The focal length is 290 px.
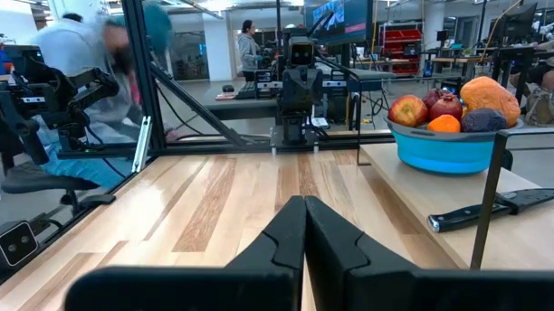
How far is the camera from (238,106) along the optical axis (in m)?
1.093

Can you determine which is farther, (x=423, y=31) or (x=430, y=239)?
(x=423, y=31)

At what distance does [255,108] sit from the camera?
1097 millimetres

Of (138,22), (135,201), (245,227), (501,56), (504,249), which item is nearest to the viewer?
(504,249)

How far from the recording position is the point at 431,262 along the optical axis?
1.128 ft

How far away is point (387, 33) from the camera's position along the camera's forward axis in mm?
3886

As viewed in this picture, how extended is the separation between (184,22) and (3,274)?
4.109 meters

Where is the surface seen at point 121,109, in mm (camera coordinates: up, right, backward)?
(125, -424, -800)

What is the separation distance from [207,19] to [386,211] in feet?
13.385

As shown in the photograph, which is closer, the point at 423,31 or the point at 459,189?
the point at 459,189

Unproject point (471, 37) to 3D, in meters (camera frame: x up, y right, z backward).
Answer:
(1.567, 2.578, -3.883)

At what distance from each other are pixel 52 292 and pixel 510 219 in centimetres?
53.6

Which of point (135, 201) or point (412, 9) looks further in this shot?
point (412, 9)

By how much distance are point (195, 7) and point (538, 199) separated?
424.1 cm

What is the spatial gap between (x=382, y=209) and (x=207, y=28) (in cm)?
405.1

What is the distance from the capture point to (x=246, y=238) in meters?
0.408

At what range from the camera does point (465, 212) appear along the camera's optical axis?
33.5 centimetres

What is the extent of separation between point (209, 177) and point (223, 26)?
3822 millimetres

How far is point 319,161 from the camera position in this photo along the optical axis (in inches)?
26.78

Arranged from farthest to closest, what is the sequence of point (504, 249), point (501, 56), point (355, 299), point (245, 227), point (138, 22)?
point (501, 56) → point (138, 22) → point (245, 227) → point (504, 249) → point (355, 299)

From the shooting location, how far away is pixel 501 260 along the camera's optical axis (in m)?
0.280

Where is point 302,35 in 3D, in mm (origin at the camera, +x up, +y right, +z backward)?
(249, 54, -610)

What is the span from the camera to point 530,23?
3.089 metres
